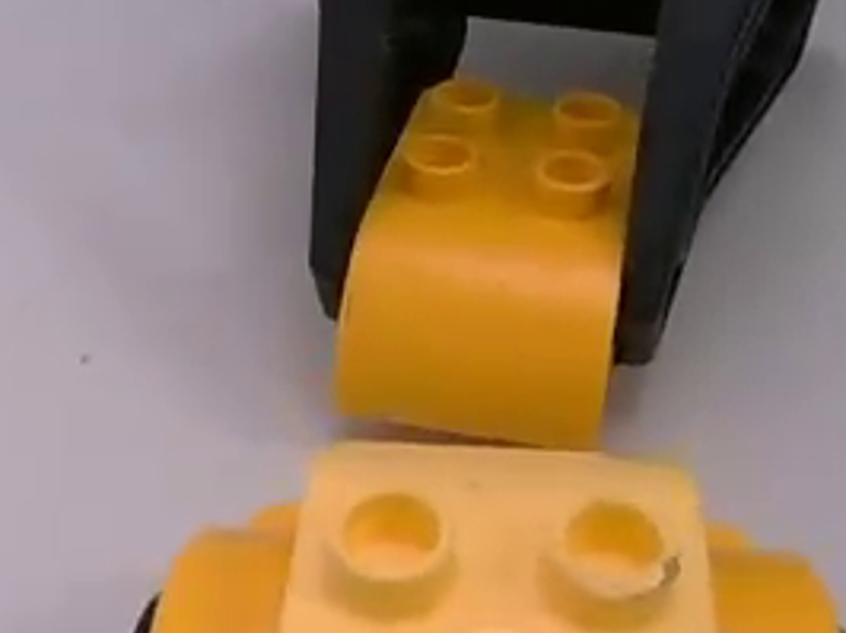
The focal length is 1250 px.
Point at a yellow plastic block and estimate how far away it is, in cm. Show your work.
Location: (485, 278)
Endpoints: (356, 245), (618, 275)
Size in pixels = sqrt((618 - 356)**2 + (275 - 245)**2) = 264 px
Real size ~ 3.1 cm
Distance from the camera = focal length * real size / size in pixels = 1250 * 3.1 / 264 = 14.7 cm
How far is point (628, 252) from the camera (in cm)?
14.4
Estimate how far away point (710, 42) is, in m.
0.143
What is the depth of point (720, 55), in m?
0.143
